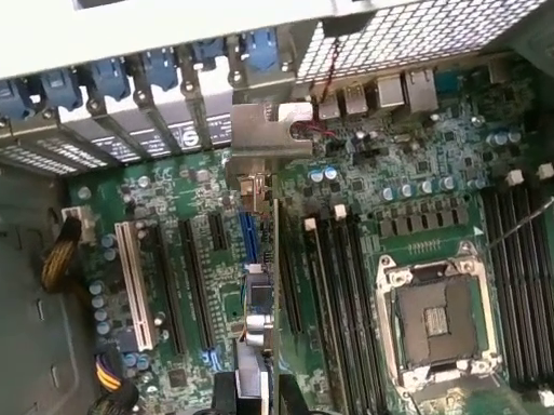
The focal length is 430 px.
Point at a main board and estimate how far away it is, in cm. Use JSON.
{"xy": [418, 186], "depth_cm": 28.4}
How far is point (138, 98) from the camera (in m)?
0.18
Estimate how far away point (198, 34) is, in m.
0.14
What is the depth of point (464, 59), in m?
0.25
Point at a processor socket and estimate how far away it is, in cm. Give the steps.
Position in the image: (438, 315)
Opposite edges: (426, 263), (446, 379)
Size in the image = √((446 − 426)² + (379 − 263)²) = 118 px
Physical size ≈ 7.9 cm
Distance from the camera = focal length × physical size / size in the image = 430 × 7.9 / 118 = 28.8 cm
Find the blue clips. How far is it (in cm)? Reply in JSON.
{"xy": [111, 78], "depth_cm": 16.5}
